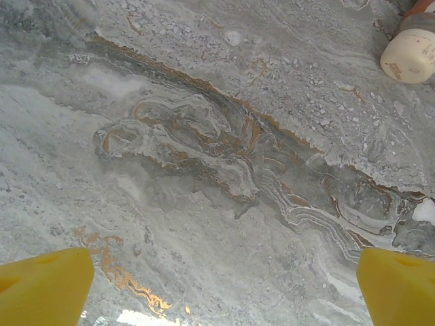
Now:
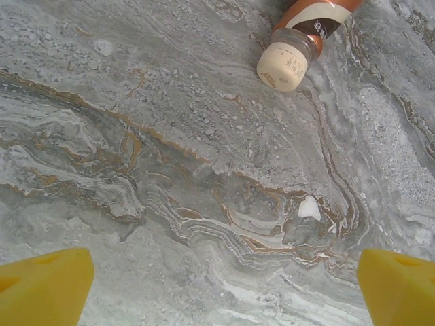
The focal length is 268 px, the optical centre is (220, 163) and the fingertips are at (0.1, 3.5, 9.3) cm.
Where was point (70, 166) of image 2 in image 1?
[198, 145]
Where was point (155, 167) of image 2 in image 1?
[270, 153]
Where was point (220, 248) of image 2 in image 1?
[326, 240]
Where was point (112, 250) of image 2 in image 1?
[227, 225]
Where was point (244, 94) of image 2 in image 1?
[363, 86]
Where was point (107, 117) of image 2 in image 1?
[231, 103]
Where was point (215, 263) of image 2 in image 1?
[319, 253]
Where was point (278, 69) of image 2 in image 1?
[409, 59]
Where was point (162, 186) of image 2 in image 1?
[275, 171]
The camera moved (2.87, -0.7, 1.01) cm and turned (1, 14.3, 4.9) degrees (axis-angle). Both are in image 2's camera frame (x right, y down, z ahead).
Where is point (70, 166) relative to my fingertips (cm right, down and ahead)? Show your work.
Match in image 1: (198, 145)
Lens distortion: small
With the camera's turn undone = (198, 145) rotated by (-1, -14.3, -4.9) degrees = (127, 154)
Parallax in x = 127 - 70 = 57 px
Pixels from centre = 127 - 220 = -93 px
Depth = (focal length · move right - pixels from centre · move ahead) / parallax = (268 · 2.87 - (-93) · 1.01) / 57 = (769.16 - (-93.93)) / 57 = 863.09 / 57 = 15.1 cm
Right of the camera ≈ -8.6 cm
Down from the camera ≈ 0.2 cm
Offset = (right, down, depth) - fingertips = (-8.6, 0.2, 15.1) - (0.1, 3.5, 9.3) = (-8.7, -3.3, 5.8) cm
Between the fingers? no
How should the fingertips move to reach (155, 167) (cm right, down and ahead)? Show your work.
Match in image 1: (270, 153)
Lens distortion: small
With the camera's turn undone = (270, 153) rotated by (-1, -14.3, -4.9) degrees = (202, 156)
Parallax in x = 202 - 155 = 47 px
Pixels from centre = 202 - 220 = -18 px
Depth = (focal length · move right - pixels from centre · move ahead) / parallax = (268 · 2.87 - (-18) · 1.01) / 47 = (769.16 - (-18.18)) / 47 = 787.34 / 47 = 16.8 cm
Right of the camera = (x - centre x) · depth / focal length = (155 - 220) · 16.8 / 268 = -4.1 cm
Down from the camera = (y - centre y) · depth / focal length = (167 - 163) · 16.8 / 268 = 0.3 cm
Offset = (right, down, depth) - fingertips = (-4.1, 0.3, 16.8) - (0.1, 3.5, 9.3) = (-4.2, -3.2, 7.5) cm
Between the fingers? no
